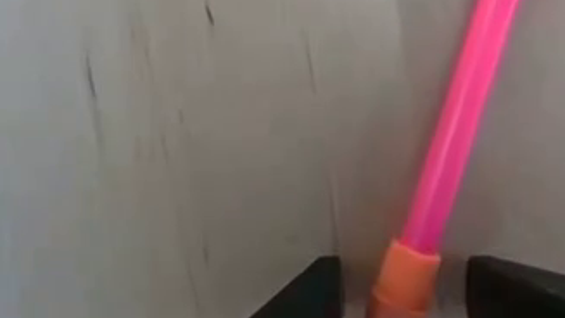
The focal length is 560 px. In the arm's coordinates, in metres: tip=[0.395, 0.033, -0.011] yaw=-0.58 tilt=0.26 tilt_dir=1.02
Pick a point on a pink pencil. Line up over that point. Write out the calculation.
Pink pencil: pixel (465, 94)
Going straight down, the gripper lands at: (407, 288)
Gap right in the picture ≈ 0.009 m
Gap up in the picture ≈ 0.037 m
Picture right, in the arm's axes = (cos(yaw), sin(yaw)) = (cos(-0.58), sin(-0.58)) = (0.836, -0.548)
Picture up, in the arm's axes = (-sin(yaw), cos(yaw)) = (0.548, 0.836)
Move = gap right × picture right + gap up × picture up = 0.009 × (0.836, -0.548) + 0.037 × (0.548, 0.836) = (0.028, 0.026) m
Target = tip + move = (0.395, 0.033) + (0.028, 0.026) = (0.423, 0.059) m
Distance to move = √(0.028² + 0.026²) = 0.038 m
Lined up before the move (within 0.02 m)? 0.038 ≥ 0.02, so no
